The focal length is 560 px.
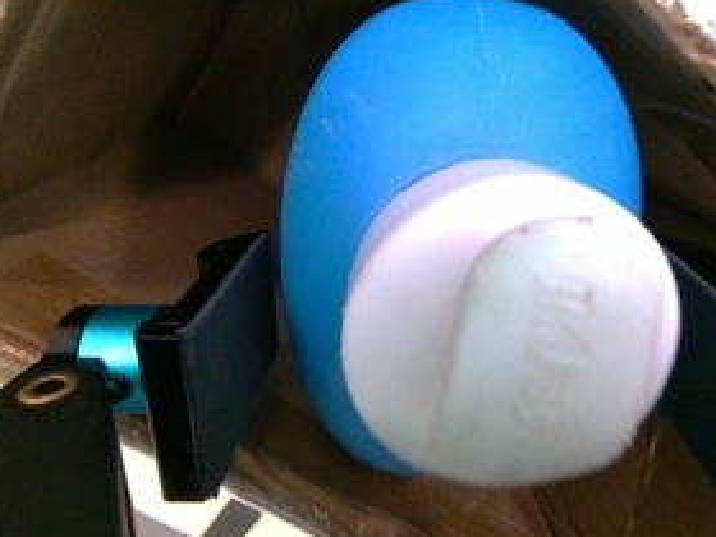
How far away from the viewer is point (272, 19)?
0.712 feet

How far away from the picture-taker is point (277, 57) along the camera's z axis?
8.75 inches

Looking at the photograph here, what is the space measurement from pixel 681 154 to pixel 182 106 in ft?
0.60

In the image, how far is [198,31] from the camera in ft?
0.59

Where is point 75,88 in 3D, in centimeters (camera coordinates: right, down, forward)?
(-5.5, -3.5, 11.2)

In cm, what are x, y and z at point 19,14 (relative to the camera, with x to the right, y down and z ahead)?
(-4.4, -3.3, 7.4)

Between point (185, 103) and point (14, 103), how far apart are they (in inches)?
5.59

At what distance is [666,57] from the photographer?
76 mm

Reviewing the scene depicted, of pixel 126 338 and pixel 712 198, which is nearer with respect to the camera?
pixel 126 338

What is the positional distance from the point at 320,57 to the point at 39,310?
0.16 metres

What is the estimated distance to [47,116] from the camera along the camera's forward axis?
0.11 meters

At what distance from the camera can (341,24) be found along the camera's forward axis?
21.6 cm

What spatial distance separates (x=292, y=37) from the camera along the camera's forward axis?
0.719ft

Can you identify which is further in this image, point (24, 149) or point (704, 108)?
point (24, 149)

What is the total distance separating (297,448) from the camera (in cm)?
9.5

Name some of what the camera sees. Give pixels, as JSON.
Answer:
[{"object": "blue bottle", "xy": [461, 208]}]

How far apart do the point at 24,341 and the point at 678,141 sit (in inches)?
4.51

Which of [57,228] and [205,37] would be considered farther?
[205,37]
